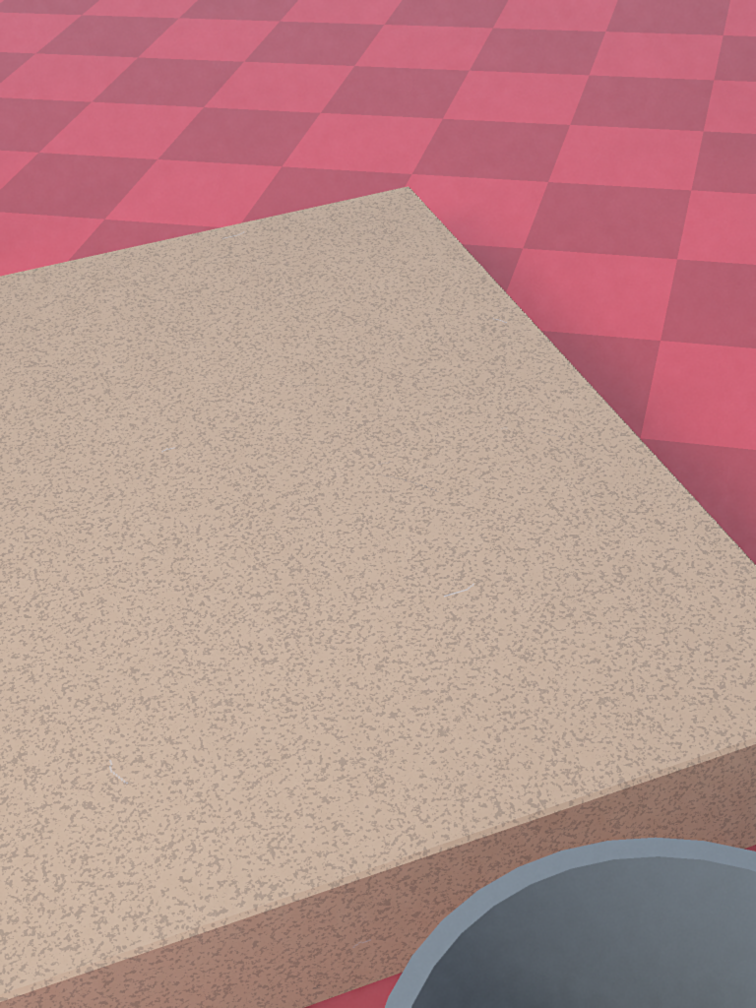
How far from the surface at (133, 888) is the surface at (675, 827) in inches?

4.0 in

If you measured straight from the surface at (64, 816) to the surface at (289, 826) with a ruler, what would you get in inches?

1.6 in

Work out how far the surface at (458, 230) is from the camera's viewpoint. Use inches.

19.3 in

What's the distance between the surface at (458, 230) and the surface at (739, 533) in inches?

7.2 in

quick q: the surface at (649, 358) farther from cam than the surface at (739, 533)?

yes

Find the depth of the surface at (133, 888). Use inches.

9.4 in

